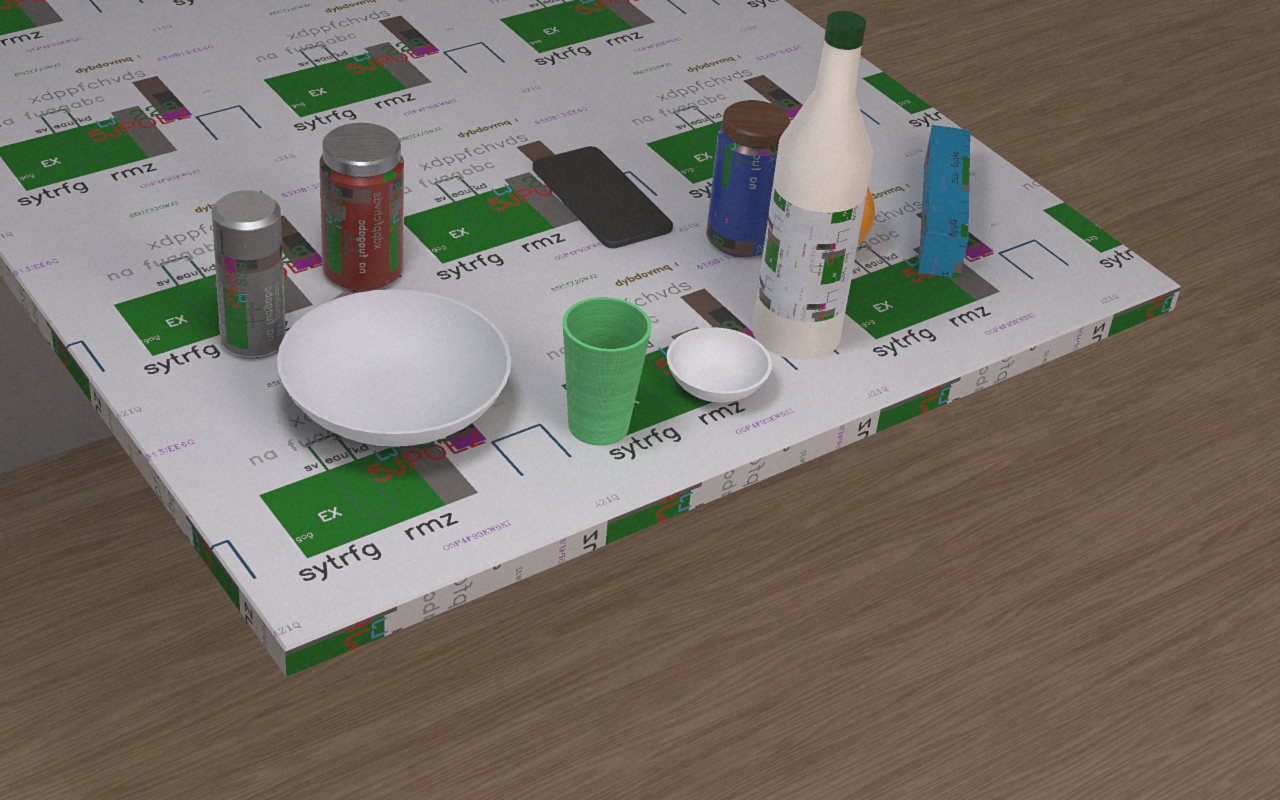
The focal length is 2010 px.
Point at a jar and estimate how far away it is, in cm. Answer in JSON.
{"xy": [362, 206], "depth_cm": 166.2}
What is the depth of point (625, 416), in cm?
158.2
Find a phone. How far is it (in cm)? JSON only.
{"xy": [602, 197], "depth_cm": 184.9}
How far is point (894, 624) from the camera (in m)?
2.433
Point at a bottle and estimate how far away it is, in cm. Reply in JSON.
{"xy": [816, 207], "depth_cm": 160.1}
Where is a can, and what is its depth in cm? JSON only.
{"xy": [249, 273], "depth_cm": 158.4}
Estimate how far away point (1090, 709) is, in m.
2.350
